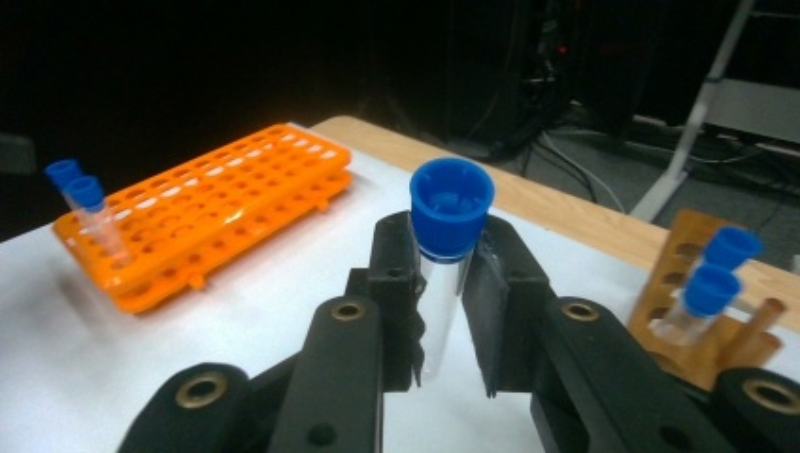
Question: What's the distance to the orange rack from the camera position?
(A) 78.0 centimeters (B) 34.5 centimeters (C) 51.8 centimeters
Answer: B

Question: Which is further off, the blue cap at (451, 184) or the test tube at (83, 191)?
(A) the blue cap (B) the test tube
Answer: B

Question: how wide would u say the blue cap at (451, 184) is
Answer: 1.2 centimeters.

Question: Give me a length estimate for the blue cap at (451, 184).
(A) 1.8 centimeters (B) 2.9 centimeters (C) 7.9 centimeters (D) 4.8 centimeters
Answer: A

